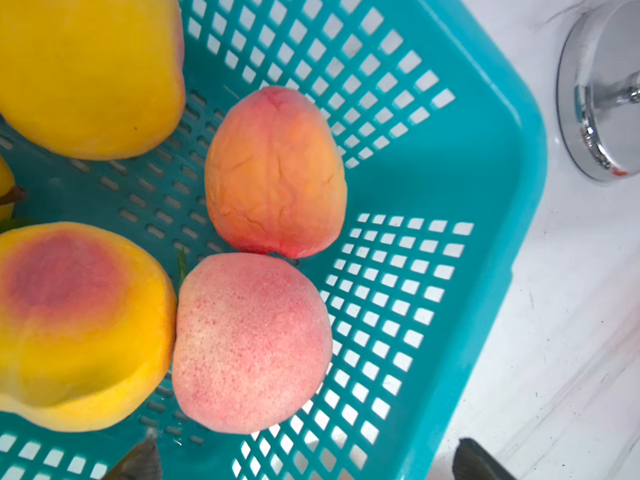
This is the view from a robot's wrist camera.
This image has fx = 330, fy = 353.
The orange-pink peach less wide than 0.03 metres?
(1) No
(2) Yes
(1)

What's the depth to the orange-pink peach?
(1) 0.04 metres
(2) 0.13 metres
(3) 0.07 metres
(2)

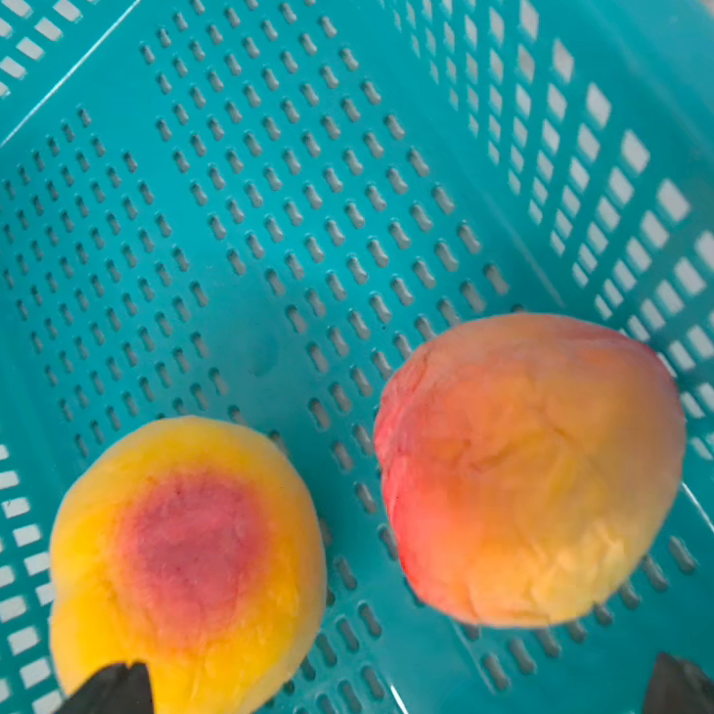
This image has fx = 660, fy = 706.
The pink-orange peach less wide than 0.04 metres?
(1) No
(2) Yes
(1)

What's the depth to the pink-orange peach?
(1) 0.06 metres
(2) 0.03 metres
(3) 0.26 metres
(4) 0.13 metres
(4)

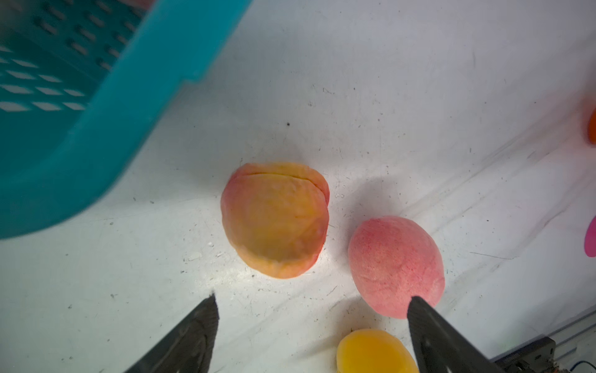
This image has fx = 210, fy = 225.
What's the depth to the orange-pink peach?
(1) 0.23 metres
(2) 0.05 metres
(3) 0.48 metres
(4) 0.11 metres
(4)

